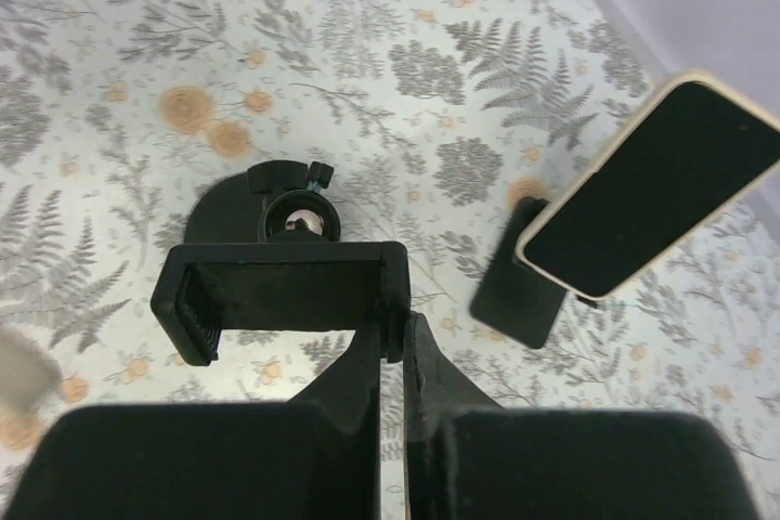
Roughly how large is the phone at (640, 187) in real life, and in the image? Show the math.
Actual size ≈ 15.1 cm
Opposite edges: (535, 269), (751, 102)
Size in pixels = √((751 − 535)² + (269 − 102)²) = 273 px
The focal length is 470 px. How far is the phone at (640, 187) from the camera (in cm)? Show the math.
Depth = focal length × actual size ÷ size in pixels = 470 × 15.1 ÷ 273 = 26.0 cm
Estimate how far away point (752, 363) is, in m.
0.42
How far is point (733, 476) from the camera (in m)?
0.03
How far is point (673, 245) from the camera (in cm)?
28.4
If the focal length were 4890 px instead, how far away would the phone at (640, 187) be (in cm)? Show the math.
Depth = focal length × actual size ÷ size in pixels = 4890 × 15.1 ÷ 273 = 270.5 cm
